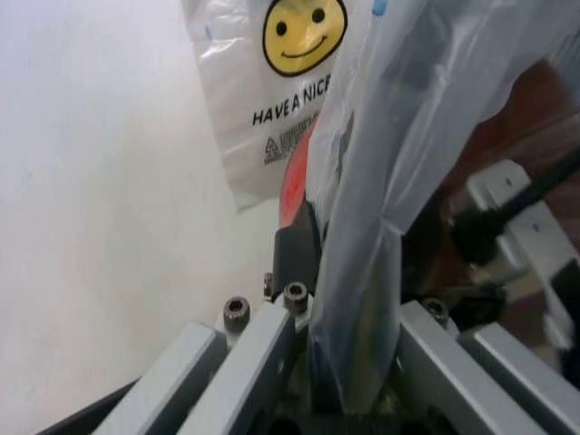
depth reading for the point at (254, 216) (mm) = 520
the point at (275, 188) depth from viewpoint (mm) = 502
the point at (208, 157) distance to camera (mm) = 458
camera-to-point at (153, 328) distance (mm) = 549
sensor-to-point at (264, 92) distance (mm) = 434
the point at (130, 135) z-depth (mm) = 415
